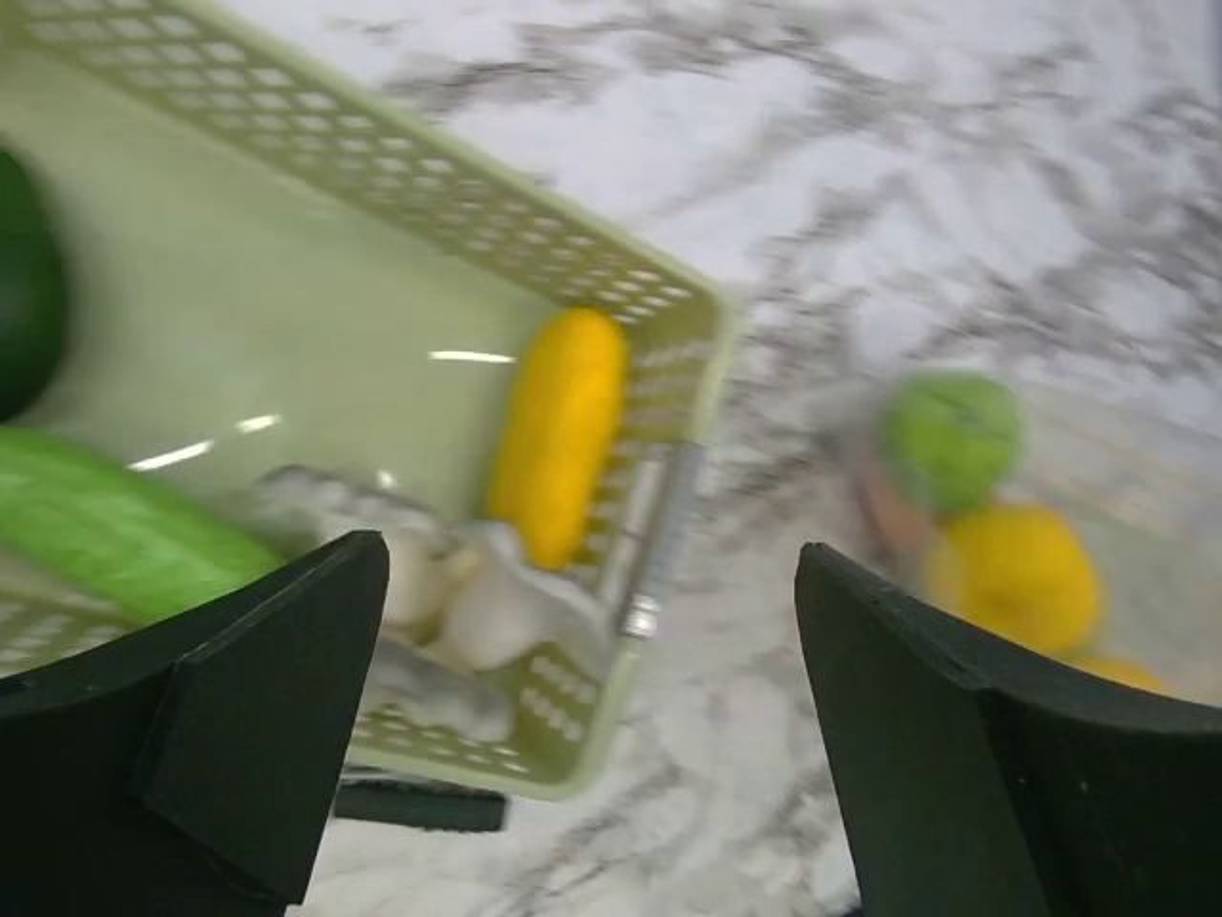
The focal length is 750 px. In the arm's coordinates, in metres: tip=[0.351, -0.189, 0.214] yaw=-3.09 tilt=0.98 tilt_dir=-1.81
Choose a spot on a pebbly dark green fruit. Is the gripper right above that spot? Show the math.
Pebbly dark green fruit: at (35, 291)
Where the gripper would land: (467, 539)
Error right in the picture ≈ -0.133 m
Error up in the picture ≈ 0.081 m
Picture right, in the arm's axes = (cos(yaw), sin(yaw)) = (cos(-3.09), sin(-3.09)) = (-0.999, -0.052)
Picture up, in the arm's axes = (-sin(yaw), cos(yaw)) = (0.052, -0.999)
Move = error right × picture right + error up × picture up = -0.133 × (-0.999, -0.052) + 0.081 × (0.052, -0.999) = (0.137, -0.074) m
New position = tip + move = (0.351, -0.189) + (0.137, -0.074) = (0.488, -0.263) m
Distance to move = √(0.137² + (-0.074)²) = 0.156 m
Lined up (within 0.02 m)? 0.156 ≥ 0.02, so no
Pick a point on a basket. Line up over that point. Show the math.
Basket: at (316, 277)
Where the gripper would land: (467, 539)
Error right in the picture ≈ -0.048 m
Error up in the picture ≈ 0.108 m
Picture right, in the arm's axes = (cos(yaw), sin(yaw)) = (cos(-3.09), sin(-3.09)) = (-0.999, -0.052)
Picture up, in the arm's axes = (-sin(yaw), cos(yaw)) = (0.052, -0.999)
Move = error right × picture right + error up × picture up = -0.048 × (-0.999, -0.052) + 0.108 × (0.052, -0.999) = (0.054, -0.105) m
New position = tip + move = (0.351, -0.189) + (0.054, -0.105) = (0.405, -0.294) m
Distance to move = √(0.054² + (-0.105)²) = 0.118 m
Already lined up (within 0.02 m)? 0.118 ≥ 0.02, so no
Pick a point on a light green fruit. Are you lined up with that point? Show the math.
Light green fruit: at (951, 421)
Where the gripper would land: (467, 539)
Error right in the picture ≈ 0.232 m
Error up in the picture ≈ 0.050 m
Picture right, in the arm's axes = (cos(yaw), sin(yaw)) = (cos(-3.09), sin(-3.09)) = (-0.999, -0.052)
Picture up, in the arm's axes = (-sin(yaw), cos(yaw)) = (0.052, -0.999)
Move = error right × picture right + error up × picture up = 0.232 × (-0.999, -0.052) + 0.050 × (0.052, -0.999) = (-0.229, -0.062) m
New position = tip + move = (0.351, -0.189) + (-0.229, -0.062) = (0.122, -0.251) m
Distance to move = √((-0.229)² + (-0.062)²) = 0.237 m
Lined up (within 0.02 m)? 0.237 ≥ 0.02, so no
